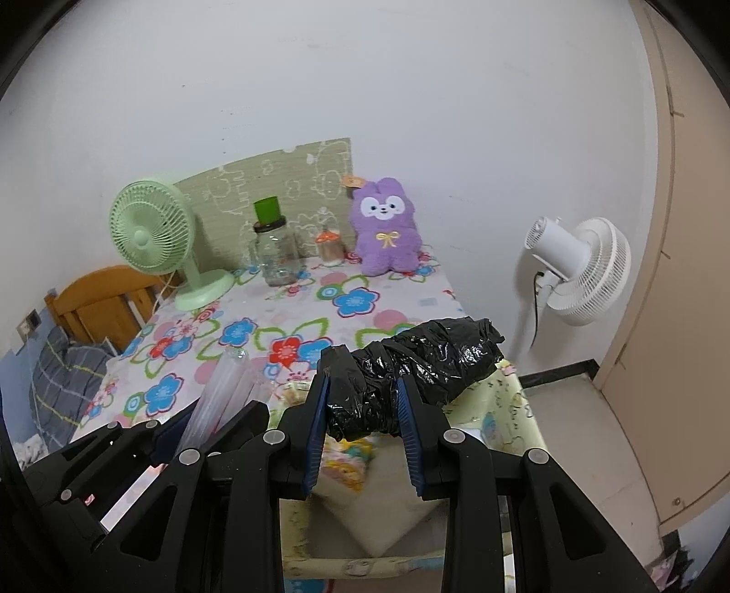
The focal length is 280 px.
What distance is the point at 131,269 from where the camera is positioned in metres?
0.65

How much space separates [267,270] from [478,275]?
55.9 cm

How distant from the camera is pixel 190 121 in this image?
473 millimetres

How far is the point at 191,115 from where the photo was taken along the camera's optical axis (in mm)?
463

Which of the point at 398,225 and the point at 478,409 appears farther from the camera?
the point at 398,225

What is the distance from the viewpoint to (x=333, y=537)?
0.18 metres

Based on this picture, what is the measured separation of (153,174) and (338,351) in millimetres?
788

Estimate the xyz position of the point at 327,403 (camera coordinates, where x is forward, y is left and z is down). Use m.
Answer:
(0.107, 0.014, 0.036)

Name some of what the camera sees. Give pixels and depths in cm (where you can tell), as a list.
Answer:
- black roll (429, 365): 12.7 cm
- white floor fan (580, 269): 50.6 cm
- rabbit (386, 228): 54.2 cm
- green desk fan (158, 237): 42.5 cm
- clear bags (224, 388)
- pale yellow printed fabric bin (516, 402): 18.7 cm

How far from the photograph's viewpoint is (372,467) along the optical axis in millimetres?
215

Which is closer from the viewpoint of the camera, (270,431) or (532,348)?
(270,431)

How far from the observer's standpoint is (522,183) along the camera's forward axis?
1.927ft

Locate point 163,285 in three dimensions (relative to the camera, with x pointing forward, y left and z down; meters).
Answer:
(0.682, 0.595, -0.081)

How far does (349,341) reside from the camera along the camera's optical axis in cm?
41.7

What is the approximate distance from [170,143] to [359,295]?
0.63 metres

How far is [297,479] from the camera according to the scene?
0.07 meters

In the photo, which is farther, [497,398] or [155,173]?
[155,173]

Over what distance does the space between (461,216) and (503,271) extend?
0.21m
